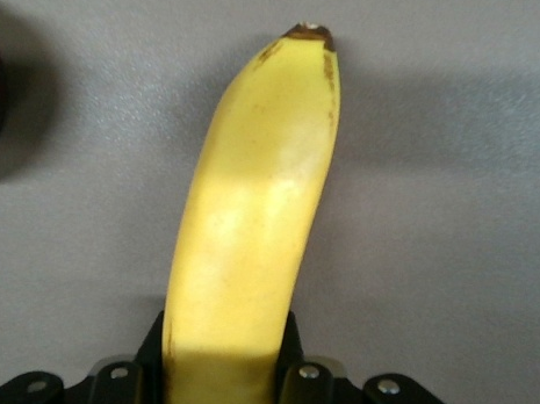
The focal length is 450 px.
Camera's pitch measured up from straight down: 12°
